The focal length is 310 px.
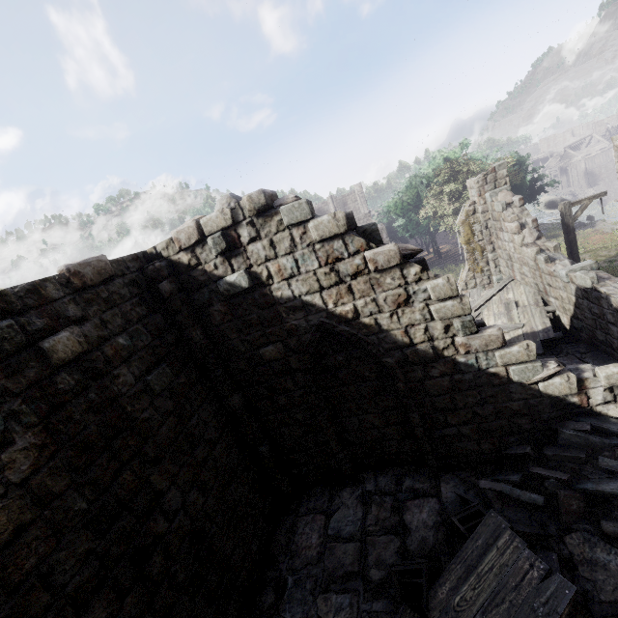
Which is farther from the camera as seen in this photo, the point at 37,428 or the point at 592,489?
the point at 592,489

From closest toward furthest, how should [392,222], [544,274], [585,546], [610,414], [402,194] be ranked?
1. [585,546]
2. [610,414]
3. [544,274]
4. [402,194]
5. [392,222]

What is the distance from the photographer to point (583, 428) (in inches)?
225

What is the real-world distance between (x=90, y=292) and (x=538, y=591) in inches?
291

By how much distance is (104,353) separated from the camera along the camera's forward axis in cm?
471

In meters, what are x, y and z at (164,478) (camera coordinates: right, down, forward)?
(-2.32, 2.73, 4.97)

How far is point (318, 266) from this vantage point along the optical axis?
19.4 ft

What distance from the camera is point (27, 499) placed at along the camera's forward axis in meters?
3.35

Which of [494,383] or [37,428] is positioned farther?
[494,383]

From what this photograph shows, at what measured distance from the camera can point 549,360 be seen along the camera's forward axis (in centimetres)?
590

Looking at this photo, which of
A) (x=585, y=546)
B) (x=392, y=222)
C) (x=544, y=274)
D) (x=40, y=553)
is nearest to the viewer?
(x=40, y=553)

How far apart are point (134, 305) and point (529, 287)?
13.1 metres

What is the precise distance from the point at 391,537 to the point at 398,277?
510 cm

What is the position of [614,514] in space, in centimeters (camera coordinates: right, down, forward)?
(482, 324, 488)

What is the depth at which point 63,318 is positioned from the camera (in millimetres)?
4285

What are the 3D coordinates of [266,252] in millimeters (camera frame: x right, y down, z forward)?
(-833, -1095, 5992)

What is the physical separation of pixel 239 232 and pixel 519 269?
11.4m

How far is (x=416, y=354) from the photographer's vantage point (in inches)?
239

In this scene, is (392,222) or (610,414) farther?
(392,222)

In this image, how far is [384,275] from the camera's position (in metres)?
5.77

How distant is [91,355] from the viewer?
4500 millimetres

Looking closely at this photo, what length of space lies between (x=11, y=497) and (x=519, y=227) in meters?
14.4

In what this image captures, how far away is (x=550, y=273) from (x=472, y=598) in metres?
9.44
